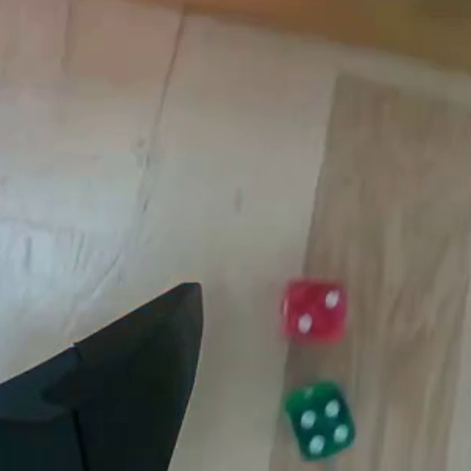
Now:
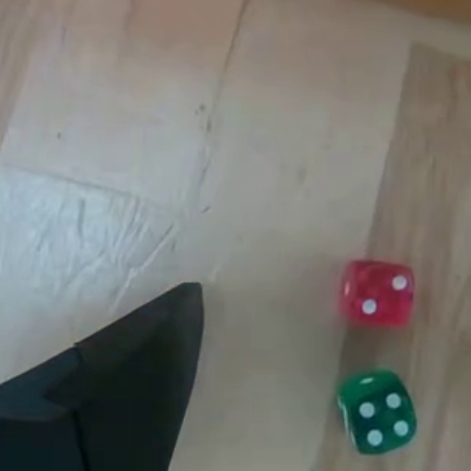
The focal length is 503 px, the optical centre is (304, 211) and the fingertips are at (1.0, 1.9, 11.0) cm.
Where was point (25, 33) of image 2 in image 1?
out of view
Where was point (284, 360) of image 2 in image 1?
[232, 377]
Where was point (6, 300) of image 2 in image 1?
out of view
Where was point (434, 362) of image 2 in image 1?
[372, 370]
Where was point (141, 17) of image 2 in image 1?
[76, 60]
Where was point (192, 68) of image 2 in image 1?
[129, 106]
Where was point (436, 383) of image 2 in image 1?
[375, 390]
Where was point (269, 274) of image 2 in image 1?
[213, 297]
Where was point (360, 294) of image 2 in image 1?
[297, 312]
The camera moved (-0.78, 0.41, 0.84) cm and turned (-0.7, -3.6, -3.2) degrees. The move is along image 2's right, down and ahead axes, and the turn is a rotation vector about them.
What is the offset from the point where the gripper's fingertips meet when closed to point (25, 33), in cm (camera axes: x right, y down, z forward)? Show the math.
Same point in image 1: out of view, so can't triangulate
Depth ~ 11.6 cm
Right of the camera = (x - centre x) * depth / focal length = (25 - 304) * 11.6 / 503 = -6.4 cm
Down from the camera = (y - centre y) * depth / focal length = (33 - 211) * 11.6 / 503 = -4.1 cm
From the fingertips = (right, down, depth) - fingertips = (-6.4, -4.1, 11.6) - (1.0, 1.9, 11.0) = (-7.4, -6.0, 0.6) cm
Between the fingers? no
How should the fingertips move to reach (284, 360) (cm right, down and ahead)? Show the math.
Same point in image 1: (232, 377)
Lens distortion: small
Without the rotation = (232, 377) rotated by (0.7, 3.6, 3.2) degrees = (255, 366)
Shift in x = 255 - 284 = -29 px
Pixels from centre = 255 - 304 = -49 px
Depth = (focal length * move right - pixels from centre * move ahead) / shift = (503 * (-0.78) - (-49) * 0.84) / (-29) = (-392.34 - (-41.16)) / (-29) = -351.18 / (-29) = 12.1 cm
Right of the camera = (x - centre x) * depth / focal length = (284 - 304) * 12.1 / 503 = -0.5 cm
Down from the camera = (y - centre y) * depth / focal length = (360 - 211) * 12.1 / 503 = 3.6 cm
From the fingertips = (right, down, depth) - fingertips = (-0.5, 3.6, 12.1) - (1.0, 1.9, 11.0) = (-1.5, 1.7, 1.1) cm
Between the fingers? no
